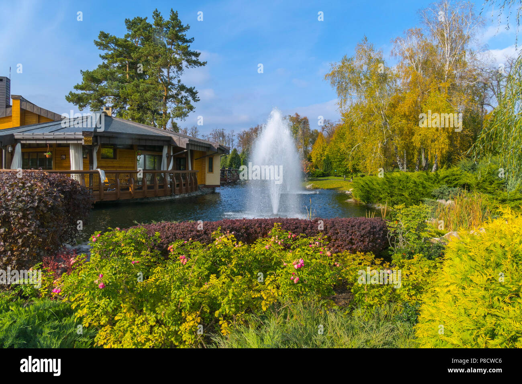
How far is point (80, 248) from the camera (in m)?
6.01
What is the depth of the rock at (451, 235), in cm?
629.7
